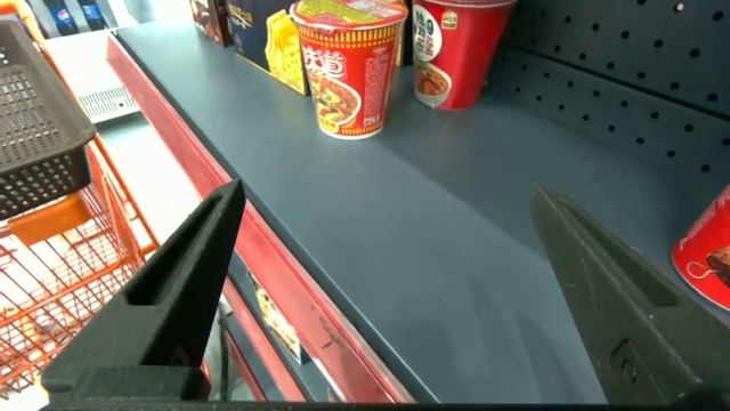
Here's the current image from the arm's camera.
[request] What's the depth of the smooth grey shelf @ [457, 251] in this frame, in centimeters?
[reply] 28.1 centimeters
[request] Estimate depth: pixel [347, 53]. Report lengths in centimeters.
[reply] 32.8 centimeters
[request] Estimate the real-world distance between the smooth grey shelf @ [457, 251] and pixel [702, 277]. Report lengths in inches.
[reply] 6.3 inches
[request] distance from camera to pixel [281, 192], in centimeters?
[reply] 32.6 centimeters
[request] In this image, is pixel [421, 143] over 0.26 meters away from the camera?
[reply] yes
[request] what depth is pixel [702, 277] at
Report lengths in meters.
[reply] 0.252 meters
